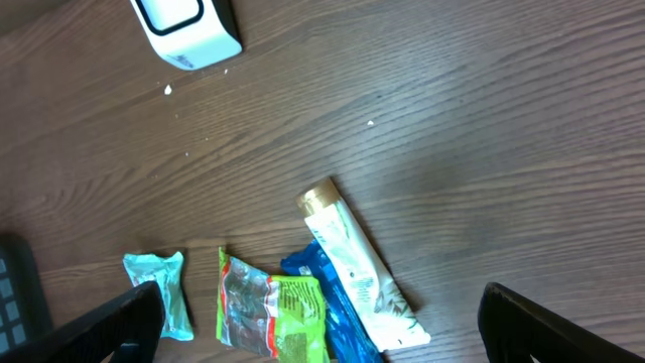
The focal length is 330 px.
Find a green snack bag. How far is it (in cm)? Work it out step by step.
Location: (269, 306)
Edge pixels: (217, 294), (323, 327)
Size in pixels = sqrt((323 - 217)^2 + (327 - 294)^2) = 111 px
True size: about 13.7 cm
Depth = focal length * true size / size in pixels = 330 * 13.7 / 111 = 40.7 cm
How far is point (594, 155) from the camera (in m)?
0.316
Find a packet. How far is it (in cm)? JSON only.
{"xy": [148, 267], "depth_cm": 44.0}
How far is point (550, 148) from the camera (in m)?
0.326
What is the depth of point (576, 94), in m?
0.315
